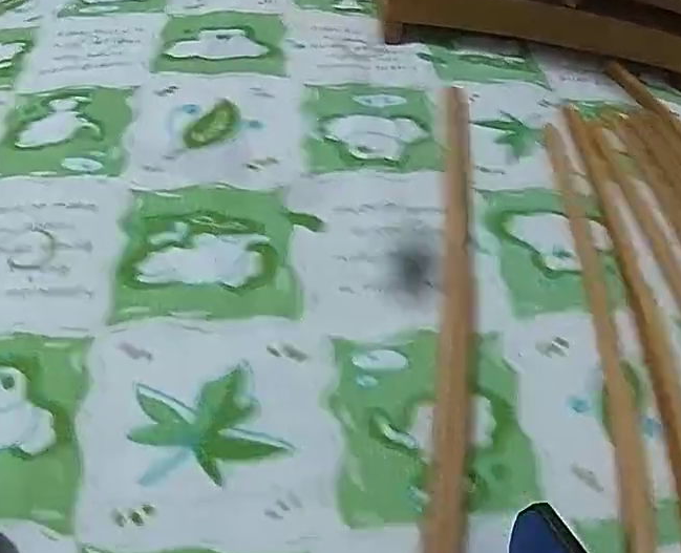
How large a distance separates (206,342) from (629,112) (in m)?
0.177

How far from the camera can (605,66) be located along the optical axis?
9.48 inches

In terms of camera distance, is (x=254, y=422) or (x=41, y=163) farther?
(x=41, y=163)

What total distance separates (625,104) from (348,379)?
0.544ft

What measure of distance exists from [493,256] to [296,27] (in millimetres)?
119

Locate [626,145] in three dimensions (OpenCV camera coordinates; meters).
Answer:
(0.098, -0.046, 0.203)

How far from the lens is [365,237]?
16.0 centimetres

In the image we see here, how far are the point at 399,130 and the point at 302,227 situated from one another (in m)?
0.052

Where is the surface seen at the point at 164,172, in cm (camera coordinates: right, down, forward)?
(-4.7, -2.8, 16.7)

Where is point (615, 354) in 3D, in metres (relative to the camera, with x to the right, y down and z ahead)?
(0.066, 0.017, 0.145)

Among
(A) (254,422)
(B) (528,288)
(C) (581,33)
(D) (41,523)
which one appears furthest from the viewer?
(C) (581,33)

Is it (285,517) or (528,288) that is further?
(528,288)

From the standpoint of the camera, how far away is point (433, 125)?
19.4 centimetres

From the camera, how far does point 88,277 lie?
142mm

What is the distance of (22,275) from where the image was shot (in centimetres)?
14.0

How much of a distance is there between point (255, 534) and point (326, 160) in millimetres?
105

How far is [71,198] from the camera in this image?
0.158 metres

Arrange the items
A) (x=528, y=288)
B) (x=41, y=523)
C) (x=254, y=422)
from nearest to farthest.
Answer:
(x=41, y=523)
(x=254, y=422)
(x=528, y=288)

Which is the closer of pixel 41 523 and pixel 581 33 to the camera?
pixel 41 523

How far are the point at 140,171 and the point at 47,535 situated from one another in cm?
10.0

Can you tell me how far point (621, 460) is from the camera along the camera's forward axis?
0.127 metres

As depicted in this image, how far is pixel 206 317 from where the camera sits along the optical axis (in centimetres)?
13.9

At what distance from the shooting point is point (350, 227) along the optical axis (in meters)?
0.161
